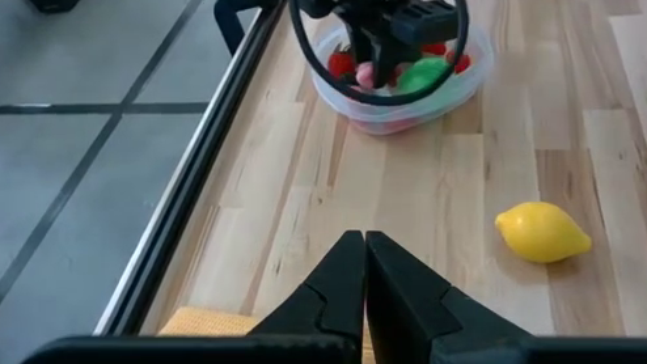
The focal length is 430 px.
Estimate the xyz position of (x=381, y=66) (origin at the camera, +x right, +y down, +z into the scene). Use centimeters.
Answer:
(5.6, -11.1, 40.4)

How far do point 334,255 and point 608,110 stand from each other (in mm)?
404

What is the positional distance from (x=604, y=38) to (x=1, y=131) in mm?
2692

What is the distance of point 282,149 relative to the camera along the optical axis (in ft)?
1.48

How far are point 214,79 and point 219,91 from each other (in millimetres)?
1668

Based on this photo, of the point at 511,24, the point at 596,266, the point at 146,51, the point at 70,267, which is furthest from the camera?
the point at 146,51

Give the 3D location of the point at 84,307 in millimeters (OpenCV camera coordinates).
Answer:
(-800, 419, 1425)

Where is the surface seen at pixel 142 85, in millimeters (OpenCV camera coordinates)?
(-940, -499, 2205)

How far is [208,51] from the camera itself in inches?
89.00

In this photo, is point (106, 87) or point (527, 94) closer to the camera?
point (527, 94)

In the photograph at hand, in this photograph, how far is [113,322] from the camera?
1.149 ft

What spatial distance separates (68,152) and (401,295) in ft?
7.46

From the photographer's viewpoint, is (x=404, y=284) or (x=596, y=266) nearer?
(x=404, y=284)

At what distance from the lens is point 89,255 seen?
1.56 meters

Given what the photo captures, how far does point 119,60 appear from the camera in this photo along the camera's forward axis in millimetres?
2429

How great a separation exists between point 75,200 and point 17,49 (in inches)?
69.20

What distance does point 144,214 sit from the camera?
162.5 cm

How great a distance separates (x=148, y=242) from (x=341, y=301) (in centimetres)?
37.2

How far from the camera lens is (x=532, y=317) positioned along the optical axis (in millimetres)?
293

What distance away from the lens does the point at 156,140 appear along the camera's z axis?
1.89 metres

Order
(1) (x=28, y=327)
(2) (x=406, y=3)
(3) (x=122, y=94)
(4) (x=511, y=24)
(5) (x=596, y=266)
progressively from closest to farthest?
(5) (x=596, y=266), (2) (x=406, y=3), (4) (x=511, y=24), (1) (x=28, y=327), (3) (x=122, y=94)

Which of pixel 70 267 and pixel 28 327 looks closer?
pixel 28 327

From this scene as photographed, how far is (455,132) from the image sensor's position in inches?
16.19
